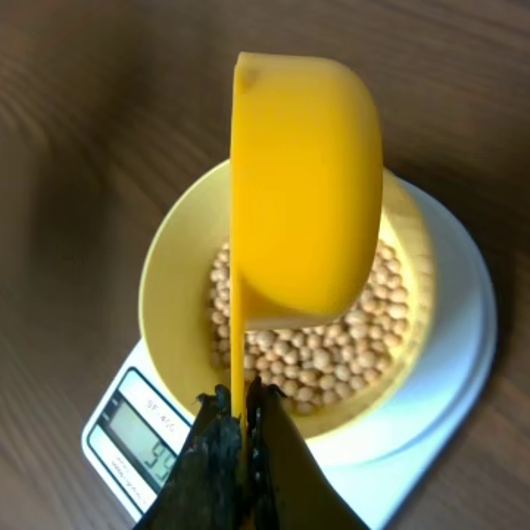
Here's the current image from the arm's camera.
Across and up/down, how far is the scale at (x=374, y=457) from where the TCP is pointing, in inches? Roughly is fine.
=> You'd go 2 in to the right and 3 in down.
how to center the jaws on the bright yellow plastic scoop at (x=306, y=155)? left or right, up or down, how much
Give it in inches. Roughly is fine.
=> Move 1 in to the right and 2 in up.
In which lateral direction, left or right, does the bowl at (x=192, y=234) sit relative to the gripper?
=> Left.
